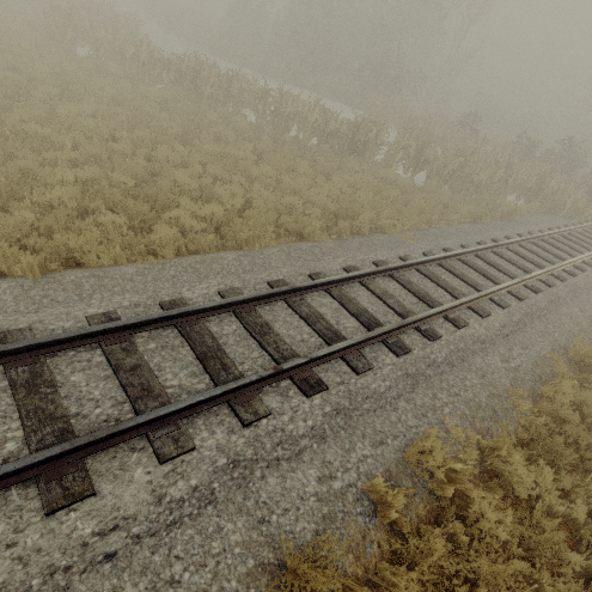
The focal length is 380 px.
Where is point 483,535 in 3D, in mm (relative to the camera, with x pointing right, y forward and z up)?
(2229, 4394, -2859)

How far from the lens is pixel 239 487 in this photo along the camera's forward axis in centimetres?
402

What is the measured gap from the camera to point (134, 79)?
18.5 meters

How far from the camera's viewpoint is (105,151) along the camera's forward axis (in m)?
11.0

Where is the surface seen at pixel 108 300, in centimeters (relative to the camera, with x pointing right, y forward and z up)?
(-283, 570, -9)

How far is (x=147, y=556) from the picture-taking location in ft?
10.7

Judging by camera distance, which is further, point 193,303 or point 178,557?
point 193,303

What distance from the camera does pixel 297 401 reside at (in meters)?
5.06

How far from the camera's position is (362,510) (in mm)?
4281

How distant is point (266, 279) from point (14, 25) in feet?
77.1

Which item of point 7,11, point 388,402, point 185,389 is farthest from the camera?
point 7,11

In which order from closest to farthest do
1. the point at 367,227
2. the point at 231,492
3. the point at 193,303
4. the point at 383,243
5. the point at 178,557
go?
the point at 178,557 → the point at 231,492 → the point at 193,303 → the point at 383,243 → the point at 367,227

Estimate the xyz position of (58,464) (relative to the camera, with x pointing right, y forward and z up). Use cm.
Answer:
(-228, 349, -162)

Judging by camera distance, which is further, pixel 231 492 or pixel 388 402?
pixel 388 402

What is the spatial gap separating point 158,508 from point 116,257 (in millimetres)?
4837

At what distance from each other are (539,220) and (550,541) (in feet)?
55.0

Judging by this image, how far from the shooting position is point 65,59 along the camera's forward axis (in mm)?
17456

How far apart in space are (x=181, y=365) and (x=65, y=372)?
1344 mm

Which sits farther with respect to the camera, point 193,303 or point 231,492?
point 193,303

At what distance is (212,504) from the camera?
3802mm

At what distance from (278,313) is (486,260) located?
758cm
